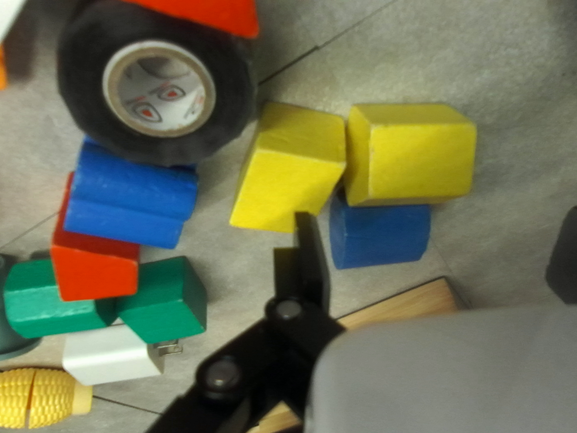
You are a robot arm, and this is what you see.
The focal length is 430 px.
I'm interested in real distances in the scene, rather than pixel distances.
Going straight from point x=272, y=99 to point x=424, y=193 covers 6.6 cm.
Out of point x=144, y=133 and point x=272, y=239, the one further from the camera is point x=272, y=239.
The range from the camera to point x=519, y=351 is 7.5 cm.
